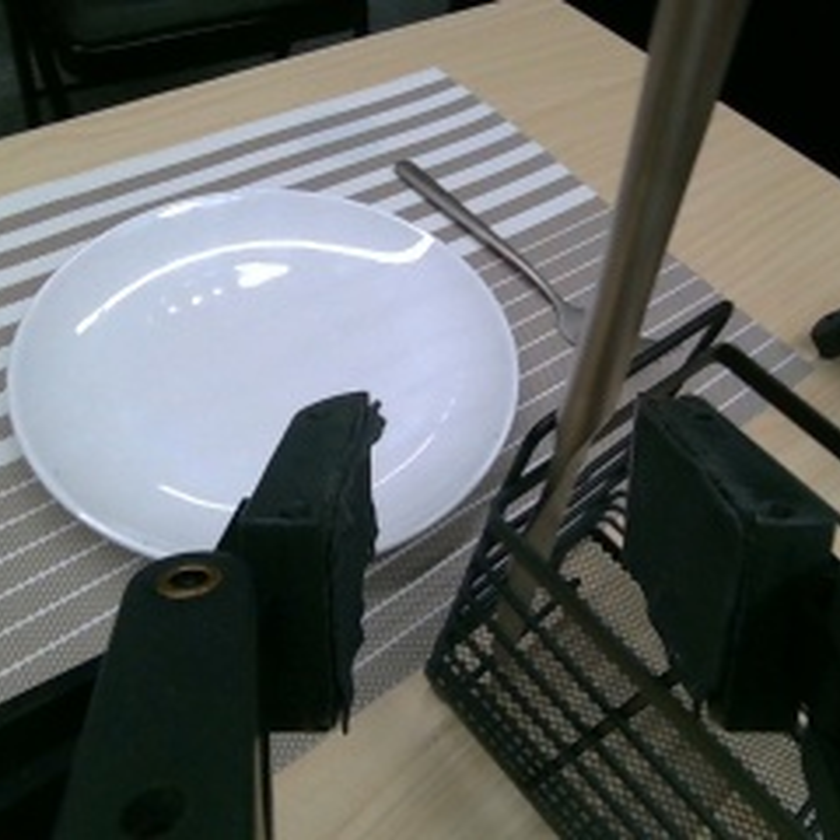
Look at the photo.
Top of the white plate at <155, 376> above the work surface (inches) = 0.7
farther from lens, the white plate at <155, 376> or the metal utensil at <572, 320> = metal utensil
